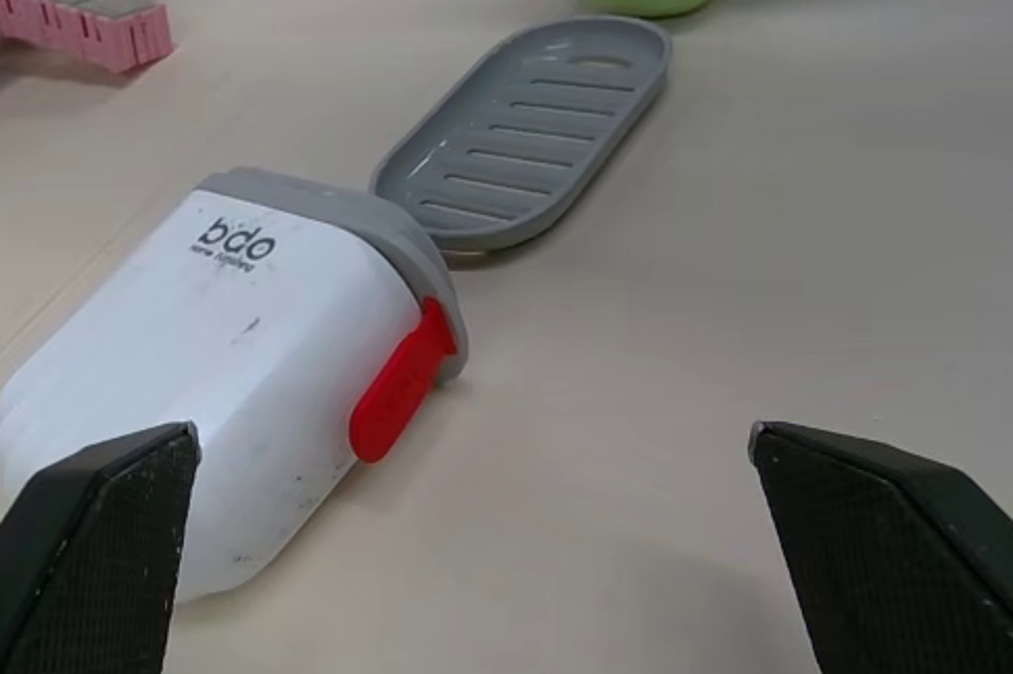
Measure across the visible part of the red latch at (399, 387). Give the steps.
True size: about 3.2 cm
Edge pixels: (357, 454), (446, 315)
Size in the image = sqrt((446 - 357)^2 + (454 - 315)^2) = 165 px
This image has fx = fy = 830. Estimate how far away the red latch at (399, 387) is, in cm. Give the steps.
Depth = focal length * true size / size in the image = 830 * 3.2 / 165 = 16.1 cm
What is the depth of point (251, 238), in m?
0.160
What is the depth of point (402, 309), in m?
0.152
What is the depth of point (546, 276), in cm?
18.6
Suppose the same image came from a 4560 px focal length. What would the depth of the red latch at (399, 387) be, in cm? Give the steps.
Depth = focal length * true size / size in the image = 4560 * 3.2 / 165 = 88.4 cm
